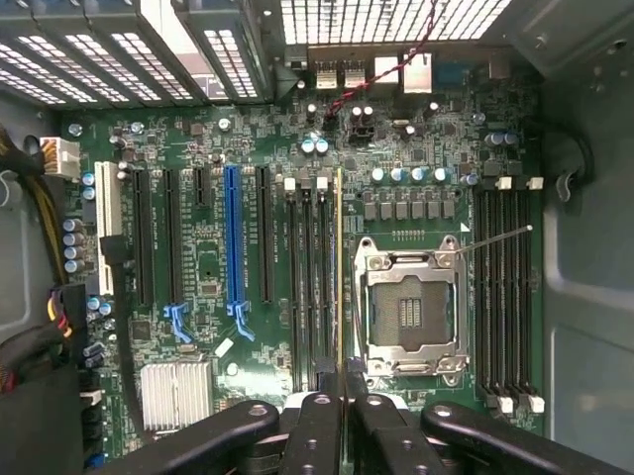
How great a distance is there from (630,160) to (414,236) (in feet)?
0.395

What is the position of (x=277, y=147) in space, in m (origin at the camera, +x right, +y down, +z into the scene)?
(-0.025, -0.063, 0.261)

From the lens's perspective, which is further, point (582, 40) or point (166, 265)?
point (166, 265)

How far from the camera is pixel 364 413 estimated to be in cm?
10.4

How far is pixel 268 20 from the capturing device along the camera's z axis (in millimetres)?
195

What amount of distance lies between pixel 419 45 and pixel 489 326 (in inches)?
7.31

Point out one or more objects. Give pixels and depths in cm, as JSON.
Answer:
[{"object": "motherboard", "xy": [214, 287], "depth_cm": 26.3}]

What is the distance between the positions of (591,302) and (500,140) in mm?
113

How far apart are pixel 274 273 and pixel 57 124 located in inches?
7.01

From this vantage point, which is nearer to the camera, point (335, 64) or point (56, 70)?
point (56, 70)

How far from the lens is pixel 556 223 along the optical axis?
25.7 centimetres

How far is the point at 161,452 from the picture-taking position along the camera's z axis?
82mm

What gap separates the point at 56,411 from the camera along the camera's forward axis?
221mm

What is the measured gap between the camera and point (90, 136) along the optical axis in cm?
26.1

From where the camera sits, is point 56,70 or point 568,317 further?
point 568,317

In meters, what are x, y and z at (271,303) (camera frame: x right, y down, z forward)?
(-0.030, 0.041, 0.263)

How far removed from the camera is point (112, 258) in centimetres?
24.1

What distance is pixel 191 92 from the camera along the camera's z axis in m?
0.237
